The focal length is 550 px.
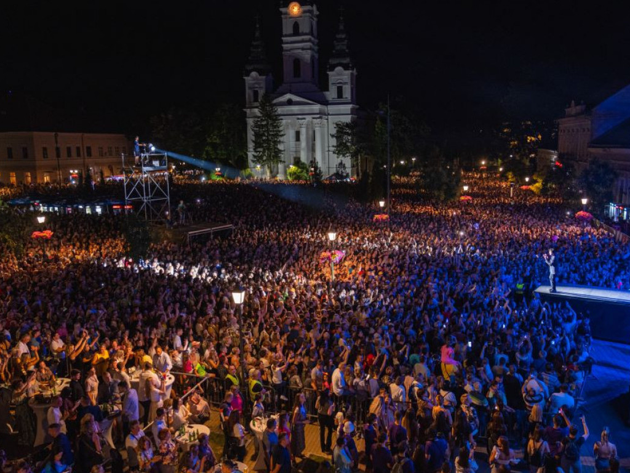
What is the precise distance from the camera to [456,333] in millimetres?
10860

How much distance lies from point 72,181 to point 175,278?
4131cm

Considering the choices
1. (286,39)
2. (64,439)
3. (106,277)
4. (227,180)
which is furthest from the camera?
(286,39)

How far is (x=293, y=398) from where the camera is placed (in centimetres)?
939

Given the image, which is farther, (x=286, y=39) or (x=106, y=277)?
(x=286, y=39)

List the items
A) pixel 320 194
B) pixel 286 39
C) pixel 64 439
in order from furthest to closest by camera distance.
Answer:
pixel 286 39 > pixel 320 194 > pixel 64 439

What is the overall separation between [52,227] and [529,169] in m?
54.8

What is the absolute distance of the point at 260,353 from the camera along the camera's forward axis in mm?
10217

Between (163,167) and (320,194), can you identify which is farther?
(320,194)

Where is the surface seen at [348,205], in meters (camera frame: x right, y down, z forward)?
(2.17, -2.01, 35.55)

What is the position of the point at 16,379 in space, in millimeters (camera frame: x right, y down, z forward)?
(-4758, 2273, 8816)

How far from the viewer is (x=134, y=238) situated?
19771 millimetres

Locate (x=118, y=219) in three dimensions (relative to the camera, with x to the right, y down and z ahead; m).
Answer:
(-8.43, -0.73, 23.66)

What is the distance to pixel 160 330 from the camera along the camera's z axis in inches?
436

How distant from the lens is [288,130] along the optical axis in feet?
212

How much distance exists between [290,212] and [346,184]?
18.9 meters

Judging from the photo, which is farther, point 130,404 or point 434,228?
point 434,228

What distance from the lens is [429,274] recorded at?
1573 cm

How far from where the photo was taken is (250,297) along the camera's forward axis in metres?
14.1

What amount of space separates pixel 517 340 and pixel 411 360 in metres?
2.71

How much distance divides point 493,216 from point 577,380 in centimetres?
1832

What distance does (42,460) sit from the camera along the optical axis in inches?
289

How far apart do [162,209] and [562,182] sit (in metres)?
33.2
